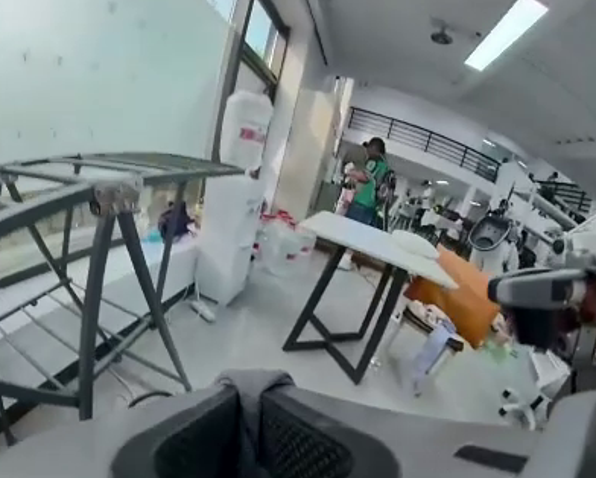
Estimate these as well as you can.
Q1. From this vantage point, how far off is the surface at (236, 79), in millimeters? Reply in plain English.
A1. The camera sees the surface at (236, 79) at a depth of 1681 mm.

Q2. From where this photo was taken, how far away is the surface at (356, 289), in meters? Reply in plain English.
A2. The depth of the surface at (356, 289) is 2.42 m.

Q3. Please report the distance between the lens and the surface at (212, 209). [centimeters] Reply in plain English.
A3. The range from the camera to the surface at (212, 209) is 131 cm.

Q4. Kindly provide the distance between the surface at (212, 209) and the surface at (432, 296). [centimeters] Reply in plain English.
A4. As the crow flies, the surface at (212, 209) to the surface at (432, 296) is 139 cm.

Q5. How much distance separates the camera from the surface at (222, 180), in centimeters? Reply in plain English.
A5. The z-distance from the camera to the surface at (222, 180) is 126 cm.

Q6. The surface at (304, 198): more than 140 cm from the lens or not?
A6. Yes

